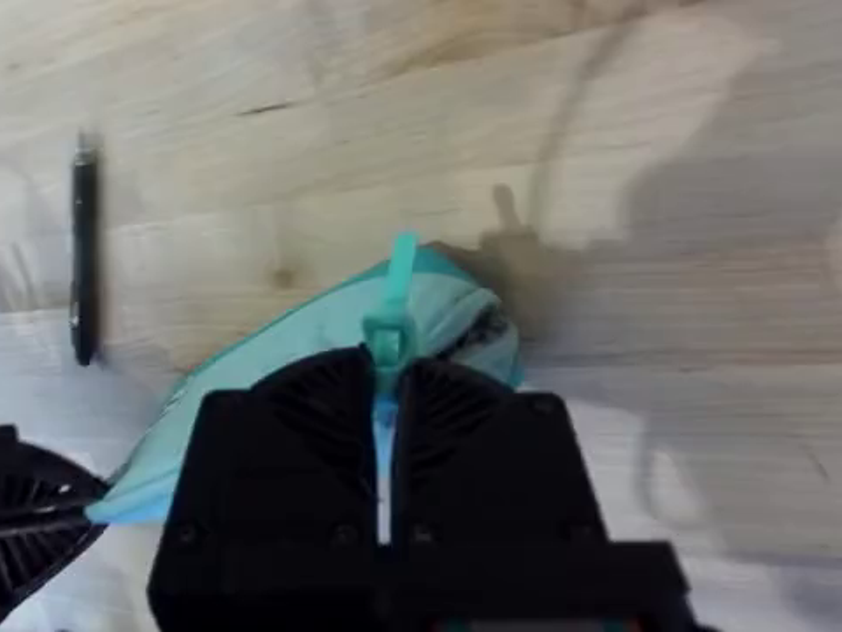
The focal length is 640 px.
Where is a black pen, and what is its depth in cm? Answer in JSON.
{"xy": [83, 251], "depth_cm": 38.4}
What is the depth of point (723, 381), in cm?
26.2
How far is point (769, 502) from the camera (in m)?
0.267
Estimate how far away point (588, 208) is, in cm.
26.6
